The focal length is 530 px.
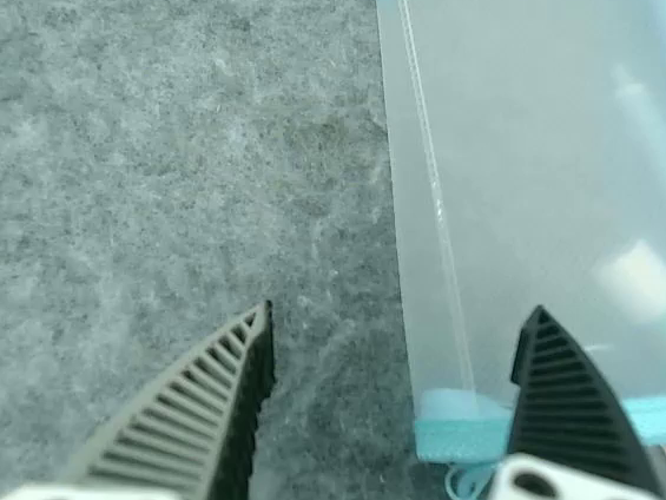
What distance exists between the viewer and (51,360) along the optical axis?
0.454 feet

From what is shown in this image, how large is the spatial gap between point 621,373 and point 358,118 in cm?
11.8

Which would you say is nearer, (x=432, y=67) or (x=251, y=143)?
(x=251, y=143)

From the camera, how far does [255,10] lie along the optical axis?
0.613 feet

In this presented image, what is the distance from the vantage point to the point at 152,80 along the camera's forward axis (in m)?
0.17

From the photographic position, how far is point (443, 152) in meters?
0.18

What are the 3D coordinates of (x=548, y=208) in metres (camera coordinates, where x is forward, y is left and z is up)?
(0.182, -0.074, 0.014)

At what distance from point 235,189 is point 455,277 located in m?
0.07

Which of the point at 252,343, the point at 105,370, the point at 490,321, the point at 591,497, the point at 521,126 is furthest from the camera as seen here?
the point at 521,126

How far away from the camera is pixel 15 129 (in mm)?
156

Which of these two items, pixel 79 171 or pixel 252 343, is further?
pixel 79 171

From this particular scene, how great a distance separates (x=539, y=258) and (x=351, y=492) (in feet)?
0.31

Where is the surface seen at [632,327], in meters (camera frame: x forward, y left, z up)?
(0.174, -0.098, -0.025)

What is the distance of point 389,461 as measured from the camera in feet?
0.48

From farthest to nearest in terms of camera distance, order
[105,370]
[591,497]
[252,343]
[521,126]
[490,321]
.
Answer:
[521,126]
[490,321]
[105,370]
[252,343]
[591,497]

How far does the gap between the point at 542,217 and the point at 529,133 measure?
0.03m

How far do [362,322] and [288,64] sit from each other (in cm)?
9.1

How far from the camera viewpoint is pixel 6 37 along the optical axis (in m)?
0.17

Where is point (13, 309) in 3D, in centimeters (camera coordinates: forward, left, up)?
(14.0, 8.3, -1.6)

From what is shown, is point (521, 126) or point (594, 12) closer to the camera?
point (521, 126)

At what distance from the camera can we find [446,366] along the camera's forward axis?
158 millimetres

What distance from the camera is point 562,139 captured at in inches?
7.61

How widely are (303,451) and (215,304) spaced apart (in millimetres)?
47
